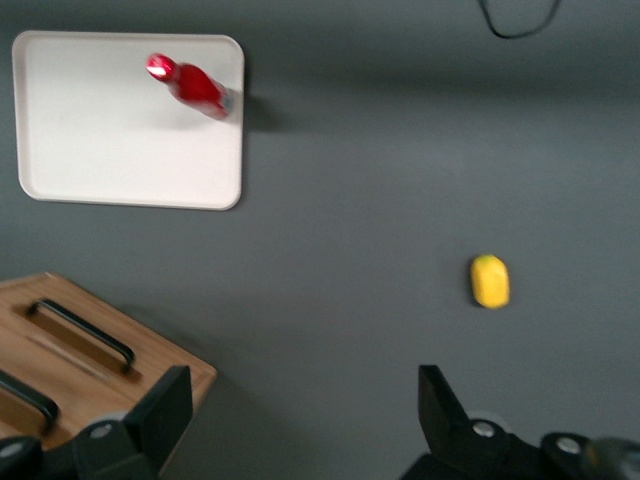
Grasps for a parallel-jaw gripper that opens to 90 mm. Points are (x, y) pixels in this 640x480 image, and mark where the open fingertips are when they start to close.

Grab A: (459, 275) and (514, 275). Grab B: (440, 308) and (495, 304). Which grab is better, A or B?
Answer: A

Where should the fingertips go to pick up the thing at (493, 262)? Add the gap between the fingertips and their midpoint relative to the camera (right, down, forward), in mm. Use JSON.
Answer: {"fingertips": [[459, 280], [514, 276]], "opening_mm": 85, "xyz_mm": [251, 60, 596]}

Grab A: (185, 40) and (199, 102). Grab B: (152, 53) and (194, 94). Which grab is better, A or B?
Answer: B

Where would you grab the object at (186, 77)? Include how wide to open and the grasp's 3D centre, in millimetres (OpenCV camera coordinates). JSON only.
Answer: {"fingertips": [[167, 98], [189, 59]], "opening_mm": 52, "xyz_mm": [-174, -193, 456]}

